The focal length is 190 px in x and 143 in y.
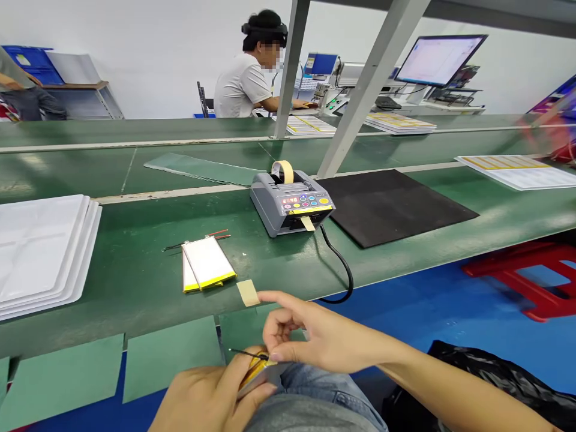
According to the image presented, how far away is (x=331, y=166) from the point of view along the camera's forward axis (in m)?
0.629

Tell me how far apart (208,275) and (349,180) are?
0.579 m

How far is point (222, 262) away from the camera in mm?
328

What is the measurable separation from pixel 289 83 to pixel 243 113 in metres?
0.647

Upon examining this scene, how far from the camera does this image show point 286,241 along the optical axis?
1.446 ft

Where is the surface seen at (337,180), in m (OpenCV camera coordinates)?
(0.157, -0.156, 0.662)

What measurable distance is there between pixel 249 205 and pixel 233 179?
175 mm

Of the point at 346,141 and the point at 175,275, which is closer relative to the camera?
the point at 175,275

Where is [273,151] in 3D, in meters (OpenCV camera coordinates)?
(-0.084, -0.441, 0.963)

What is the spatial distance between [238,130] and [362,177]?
1.084 meters

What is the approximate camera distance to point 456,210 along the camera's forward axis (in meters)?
0.648

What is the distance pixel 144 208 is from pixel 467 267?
7.196 feet

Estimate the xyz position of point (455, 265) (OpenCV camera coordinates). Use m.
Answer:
(1.251, 0.501, 1.666)

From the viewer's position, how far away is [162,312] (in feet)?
0.897

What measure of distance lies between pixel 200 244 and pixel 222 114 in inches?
53.56

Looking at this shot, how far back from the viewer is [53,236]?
27.5cm

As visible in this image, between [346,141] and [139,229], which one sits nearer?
[139,229]

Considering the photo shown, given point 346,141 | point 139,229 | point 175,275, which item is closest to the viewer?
point 175,275

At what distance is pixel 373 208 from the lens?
1.894 ft

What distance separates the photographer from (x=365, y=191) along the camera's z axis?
0.644 meters

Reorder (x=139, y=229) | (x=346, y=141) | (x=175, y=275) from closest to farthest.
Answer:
(x=175, y=275) < (x=139, y=229) < (x=346, y=141)

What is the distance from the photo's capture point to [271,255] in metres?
0.404
